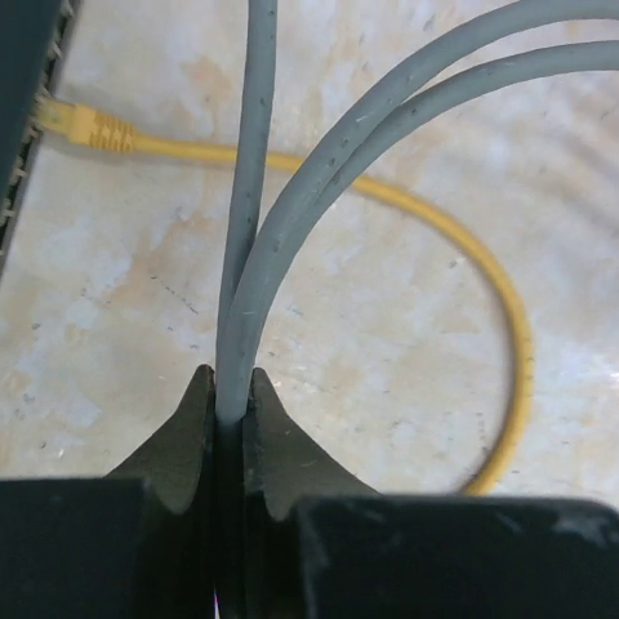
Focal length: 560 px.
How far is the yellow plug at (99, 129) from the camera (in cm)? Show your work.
Actual span ~ 3.4 cm
Edges: (36, 114), (135, 138)
Span in pixels = sqrt((135 - 36)**2 + (138 - 114)**2) = 102 px
Depth = focal length * actual span / span in pixels = 560 * 3.4 / 102 = 18.7 cm
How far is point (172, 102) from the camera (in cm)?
20.7
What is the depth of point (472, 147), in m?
0.22
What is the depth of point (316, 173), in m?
0.12
